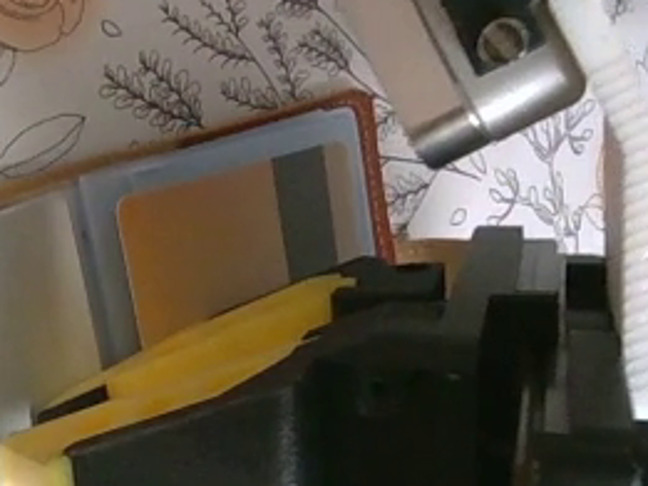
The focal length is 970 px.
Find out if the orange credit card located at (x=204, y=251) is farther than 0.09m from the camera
yes
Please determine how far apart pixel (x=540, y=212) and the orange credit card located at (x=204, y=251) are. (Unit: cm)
13.3cm
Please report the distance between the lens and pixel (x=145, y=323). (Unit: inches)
7.4in
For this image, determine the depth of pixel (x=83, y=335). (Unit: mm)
180mm
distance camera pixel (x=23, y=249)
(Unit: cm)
16.8cm
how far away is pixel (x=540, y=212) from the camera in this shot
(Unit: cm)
29.7cm
